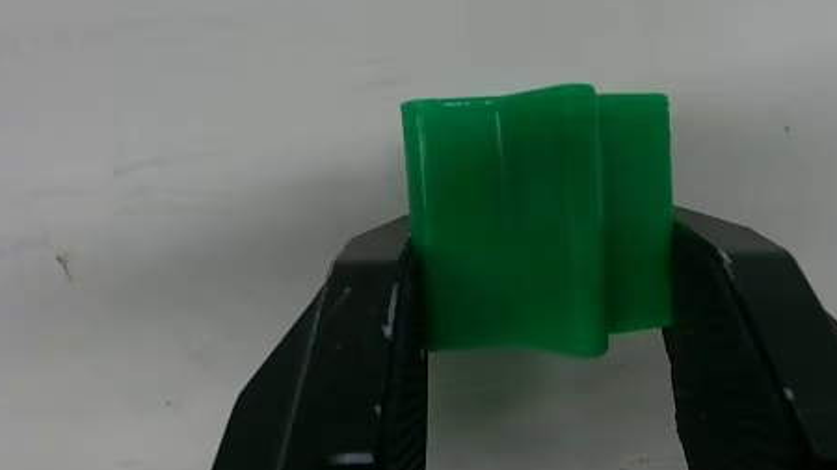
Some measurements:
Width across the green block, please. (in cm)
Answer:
3.0 centimetres
